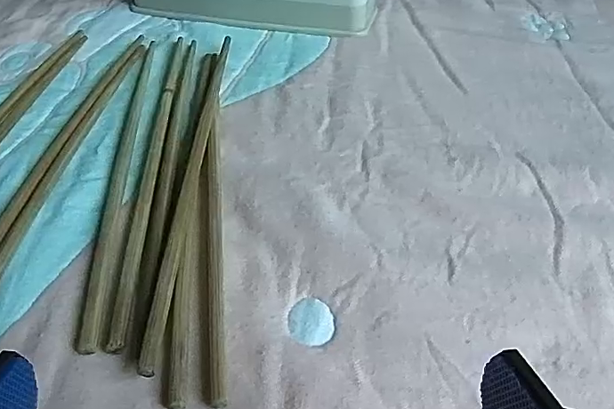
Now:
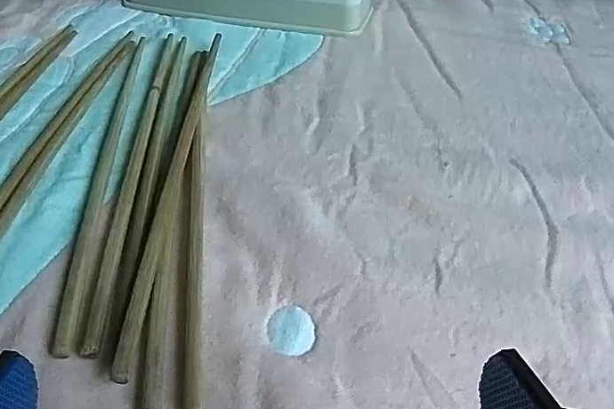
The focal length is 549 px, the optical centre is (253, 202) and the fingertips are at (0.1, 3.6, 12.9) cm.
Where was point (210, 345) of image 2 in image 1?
[233, 338]
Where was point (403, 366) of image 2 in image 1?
[420, 353]
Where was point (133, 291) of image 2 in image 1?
[156, 287]
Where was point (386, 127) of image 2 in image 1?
[395, 124]
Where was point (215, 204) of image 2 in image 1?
[233, 201]
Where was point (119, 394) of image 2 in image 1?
[146, 387]
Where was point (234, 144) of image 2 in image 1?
[248, 142]
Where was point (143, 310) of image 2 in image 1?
[167, 305]
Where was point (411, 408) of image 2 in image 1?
[430, 393]
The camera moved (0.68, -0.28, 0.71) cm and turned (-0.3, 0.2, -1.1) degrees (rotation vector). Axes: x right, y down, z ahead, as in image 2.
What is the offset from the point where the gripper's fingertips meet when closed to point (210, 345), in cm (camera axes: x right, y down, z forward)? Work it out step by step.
Match in image 1: (233, 338)
Lens distortion: small
Corrected for the turn = (233, 338) rotated by (0.3, -0.2, 1.1) degrees = (229, 335)
Parallax in x = 229 - 210 = 19 px
Pixels from centre = 229 - 253 = -24 px
Depth = (focal length · move right - pixels from centre · move ahead) / parallax = (549 · 0.68 - (-24) · 0.71) / 19 = (373.32 - (-17.04)) / 19 = 390.36 / 19 = 20.5 cm
Right of the camera ≈ -1.6 cm
Down from the camera ≈ 5.5 cm
Offset = (right, down, depth) - fingertips = (-1.6, 5.5, 20.5) - (0.1, 3.6, 12.9) = (-1.7, 1.9, 7.6) cm
If I closed now, would that point be between the fingertips? no
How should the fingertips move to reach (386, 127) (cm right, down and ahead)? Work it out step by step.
Match in image 1: (395, 124)
Lens distortion: small
Corrected for the turn = (395, 124) rotated by (0.3, -0.2, 1.1) degrees = (395, 124)
Parallax in x = 395 - 386 = 9 px, too small to triangulate
Depth ≈ 28.7 cm
Right of the camera ≈ 7.1 cm
Down from the camera ≈ -4.0 cm
Offset = (right, down, depth) - fingertips = (7.1, -4.0, 28.7) - (0.1, 3.6, 12.9) = (7.0, -7.6, 15.8) cm
If I closed now, would that point be between the fingertips? no
